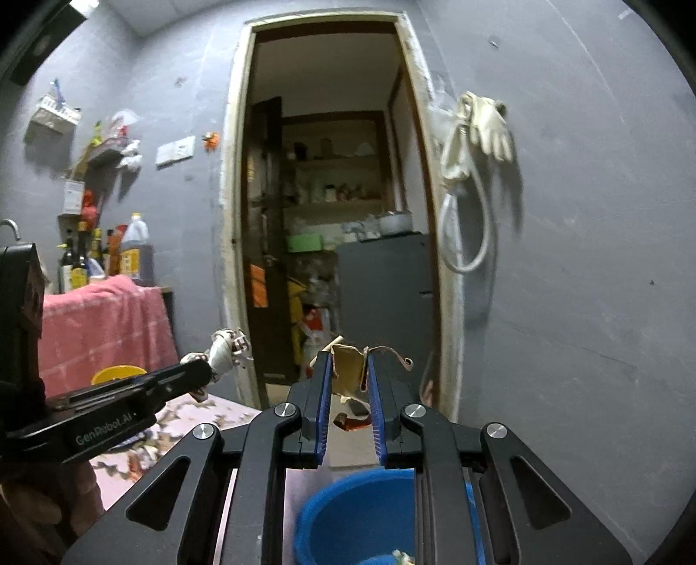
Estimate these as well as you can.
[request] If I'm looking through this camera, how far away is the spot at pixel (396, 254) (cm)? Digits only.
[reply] 116.0
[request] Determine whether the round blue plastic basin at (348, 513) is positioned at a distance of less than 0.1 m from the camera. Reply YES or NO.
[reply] NO
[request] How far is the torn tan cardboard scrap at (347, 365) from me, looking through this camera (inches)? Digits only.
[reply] 4.6
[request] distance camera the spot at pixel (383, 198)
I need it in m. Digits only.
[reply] 1.966
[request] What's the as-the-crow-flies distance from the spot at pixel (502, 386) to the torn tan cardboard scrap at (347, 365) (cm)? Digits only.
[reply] 78.5
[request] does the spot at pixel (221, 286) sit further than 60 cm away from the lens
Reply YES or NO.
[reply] YES
